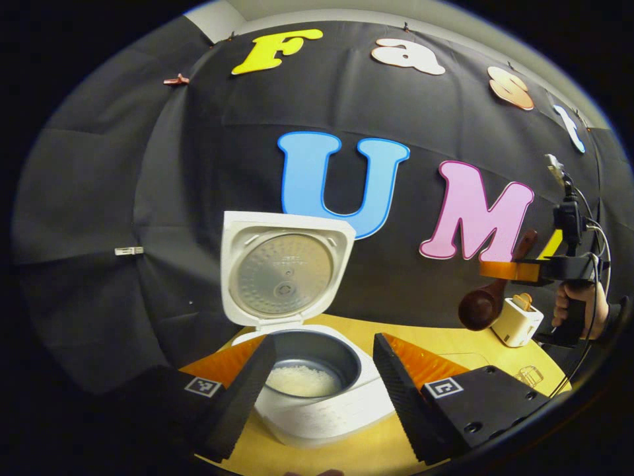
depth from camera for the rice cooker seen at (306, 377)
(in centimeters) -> Roughly 35.7 centimeters.
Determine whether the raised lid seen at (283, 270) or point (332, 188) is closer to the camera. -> It looks like the raised lid seen at (283, 270) is nearer.
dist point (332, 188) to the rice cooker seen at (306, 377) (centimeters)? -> Straight line: 51.4 centimeters.
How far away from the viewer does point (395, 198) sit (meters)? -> 0.513 meters.
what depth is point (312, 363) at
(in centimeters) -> 39.6 centimeters.
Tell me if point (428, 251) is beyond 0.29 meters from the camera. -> Yep.
